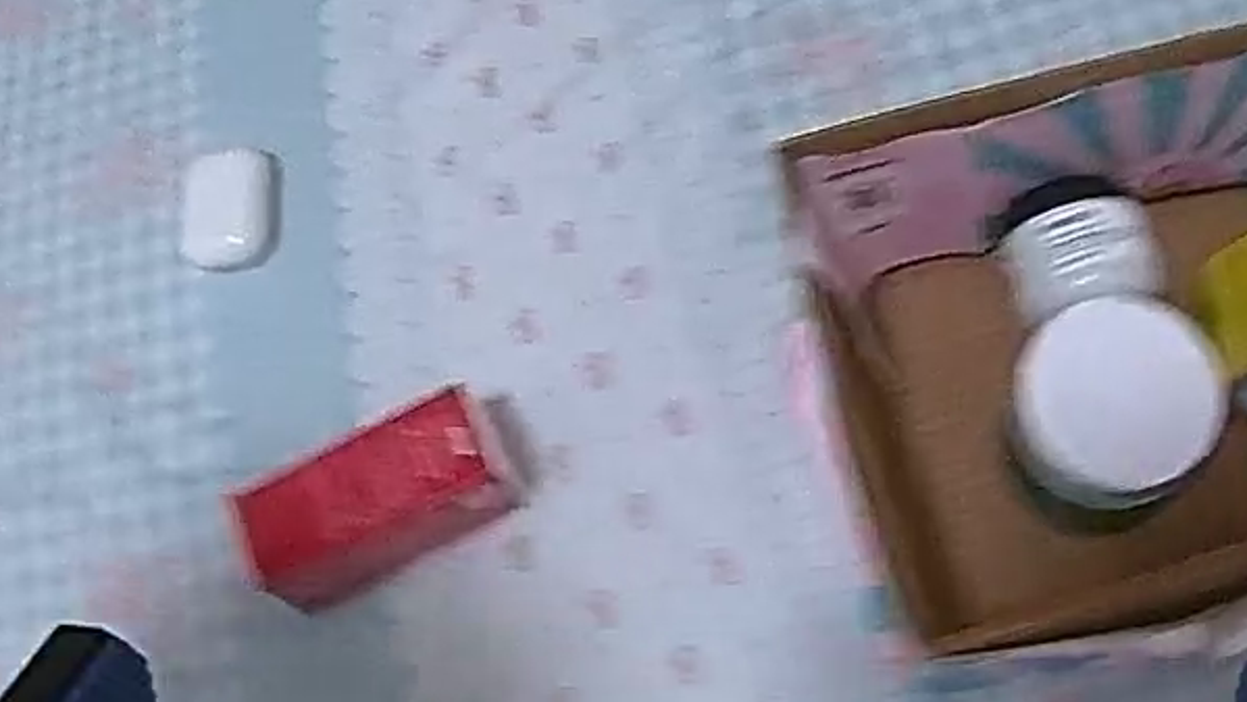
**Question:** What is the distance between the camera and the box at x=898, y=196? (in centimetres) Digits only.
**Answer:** 44.5

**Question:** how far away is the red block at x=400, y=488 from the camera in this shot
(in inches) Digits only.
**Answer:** 18.0

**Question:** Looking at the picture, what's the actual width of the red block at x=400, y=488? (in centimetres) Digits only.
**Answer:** 5.3

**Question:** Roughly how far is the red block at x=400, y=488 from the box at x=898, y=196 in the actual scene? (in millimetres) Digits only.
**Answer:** 207

